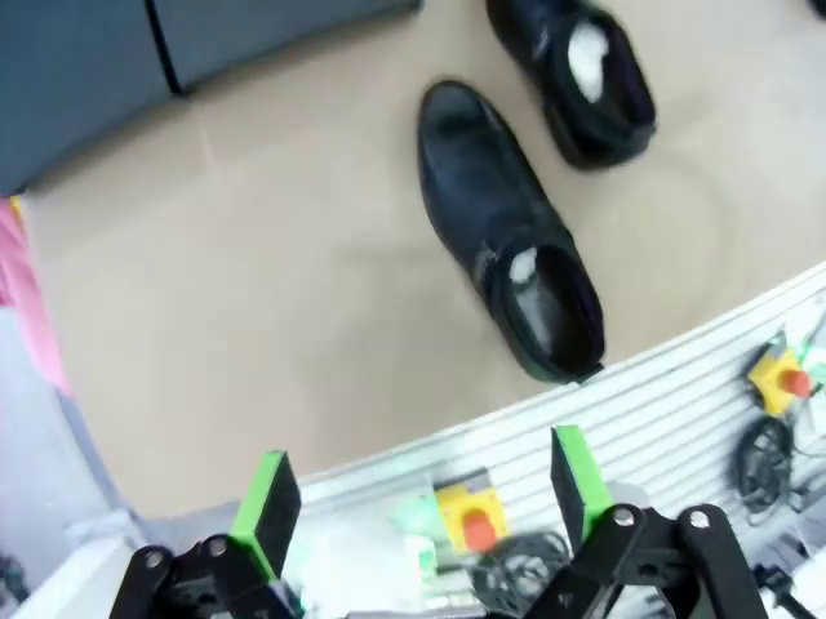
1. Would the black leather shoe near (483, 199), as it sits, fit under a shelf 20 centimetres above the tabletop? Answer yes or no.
yes
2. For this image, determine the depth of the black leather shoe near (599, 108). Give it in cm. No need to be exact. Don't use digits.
thirty-two centimetres
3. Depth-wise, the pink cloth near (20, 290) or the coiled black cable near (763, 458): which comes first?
the coiled black cable
